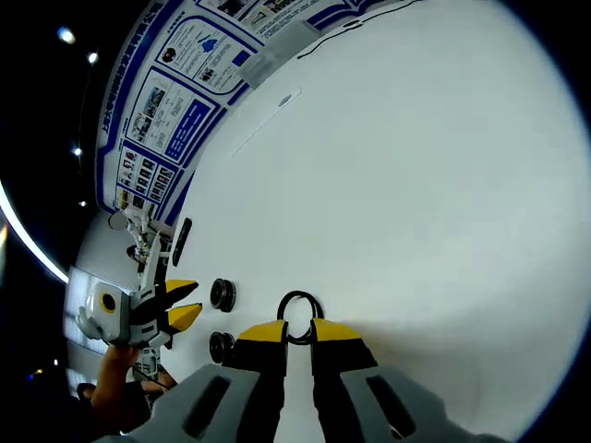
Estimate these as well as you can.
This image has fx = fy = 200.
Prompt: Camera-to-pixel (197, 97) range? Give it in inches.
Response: About 61.6 inches

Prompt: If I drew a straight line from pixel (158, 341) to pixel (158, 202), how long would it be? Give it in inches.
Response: About 137.2 inches

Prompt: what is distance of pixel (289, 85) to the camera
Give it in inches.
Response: About 16.9 inches

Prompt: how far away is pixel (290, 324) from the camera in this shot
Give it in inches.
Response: About 6.1 inches

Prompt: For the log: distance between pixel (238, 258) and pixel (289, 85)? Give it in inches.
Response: About 18.6 inches

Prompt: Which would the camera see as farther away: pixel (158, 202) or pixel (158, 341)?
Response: Pixel (158, 202)

